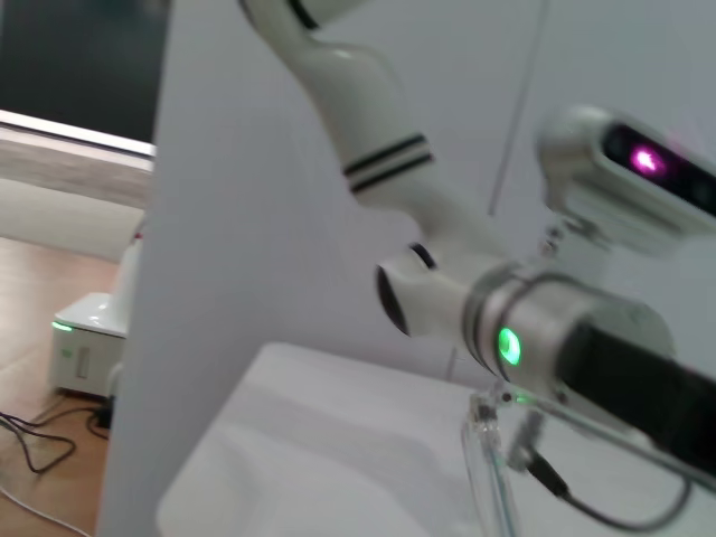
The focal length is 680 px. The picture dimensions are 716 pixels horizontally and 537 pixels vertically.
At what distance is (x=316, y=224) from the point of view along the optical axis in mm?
788

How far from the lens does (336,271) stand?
0.799 meters

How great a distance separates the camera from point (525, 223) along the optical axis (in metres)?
0.785

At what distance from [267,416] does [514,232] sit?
1.214 ft

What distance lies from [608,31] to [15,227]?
395.4 cm

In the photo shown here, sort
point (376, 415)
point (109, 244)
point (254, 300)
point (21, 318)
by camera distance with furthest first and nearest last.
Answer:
point (109, 244) > point (21, 318) > point (254, 300) > point (376, 415)

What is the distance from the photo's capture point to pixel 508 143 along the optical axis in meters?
0.767

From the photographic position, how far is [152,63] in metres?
5.544

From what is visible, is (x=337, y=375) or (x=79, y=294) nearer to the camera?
(x=337, y=375)

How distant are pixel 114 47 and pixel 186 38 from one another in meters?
5.343

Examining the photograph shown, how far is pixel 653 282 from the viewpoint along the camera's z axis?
797 millimetres

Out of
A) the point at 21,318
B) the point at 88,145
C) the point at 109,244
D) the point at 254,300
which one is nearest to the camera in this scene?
the point at 254,300

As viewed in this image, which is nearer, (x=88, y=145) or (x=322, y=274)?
(x=322, y=274)

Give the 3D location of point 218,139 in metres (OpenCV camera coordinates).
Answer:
(-0.166, -0.150, 0.770)

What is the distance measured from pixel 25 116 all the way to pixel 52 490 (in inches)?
188.19

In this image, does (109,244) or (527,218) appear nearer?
(527,218)

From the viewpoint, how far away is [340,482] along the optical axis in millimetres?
503

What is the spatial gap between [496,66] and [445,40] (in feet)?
0.204

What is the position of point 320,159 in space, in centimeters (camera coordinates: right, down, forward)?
(-5.1, -12.8, 77.2)

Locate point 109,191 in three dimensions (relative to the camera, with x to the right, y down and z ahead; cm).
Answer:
(-199.6, -62.0, 531.1)

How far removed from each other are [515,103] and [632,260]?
0.228 m

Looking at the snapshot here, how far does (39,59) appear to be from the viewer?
5541 millimetres

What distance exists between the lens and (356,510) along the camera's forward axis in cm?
47.2
